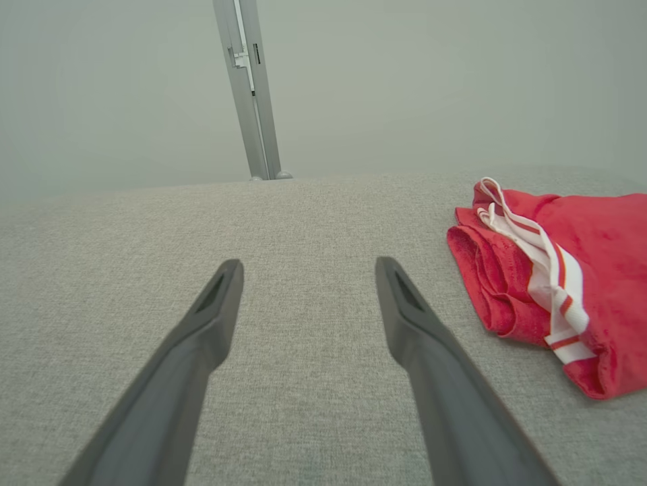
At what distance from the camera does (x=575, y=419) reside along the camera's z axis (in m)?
0.17

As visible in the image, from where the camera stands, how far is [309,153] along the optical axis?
745 millimetres

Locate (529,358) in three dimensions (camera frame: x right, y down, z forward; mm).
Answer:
(117, 65, 197)

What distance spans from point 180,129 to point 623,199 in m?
0.73

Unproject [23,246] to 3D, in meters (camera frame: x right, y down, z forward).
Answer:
(-0.324, 0.003, 0.329)

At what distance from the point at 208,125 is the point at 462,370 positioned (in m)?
0.74

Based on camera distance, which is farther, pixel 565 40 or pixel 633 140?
pixel 633 140

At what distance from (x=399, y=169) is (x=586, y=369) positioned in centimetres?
62.2

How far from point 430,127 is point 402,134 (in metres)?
0.06

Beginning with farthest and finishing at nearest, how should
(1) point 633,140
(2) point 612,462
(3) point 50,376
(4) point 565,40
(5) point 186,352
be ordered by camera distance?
(1) point 633,140 → (4) point 565,40 → (3) point 50,376 → (2) point 612,462 → (5) point 186,352

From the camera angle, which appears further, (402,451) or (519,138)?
(519,138)

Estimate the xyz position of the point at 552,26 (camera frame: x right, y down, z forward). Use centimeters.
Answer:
(40.0, -37.8, 59.5)

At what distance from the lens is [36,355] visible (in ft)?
0.69

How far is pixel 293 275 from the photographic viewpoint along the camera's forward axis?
0.26m

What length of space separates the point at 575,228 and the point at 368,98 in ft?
1.69

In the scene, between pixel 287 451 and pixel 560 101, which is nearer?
pixel 287 451

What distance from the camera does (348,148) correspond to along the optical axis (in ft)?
2.41

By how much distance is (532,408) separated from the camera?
17.5 cm

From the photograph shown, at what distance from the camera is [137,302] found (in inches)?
9.62

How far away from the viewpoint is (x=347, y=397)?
181 millimetres

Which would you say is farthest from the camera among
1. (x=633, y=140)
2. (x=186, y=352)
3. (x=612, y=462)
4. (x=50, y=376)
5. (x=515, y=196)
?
(x=633, y=140)

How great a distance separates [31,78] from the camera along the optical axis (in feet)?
2.12

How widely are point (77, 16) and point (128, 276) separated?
63.9 centimetres
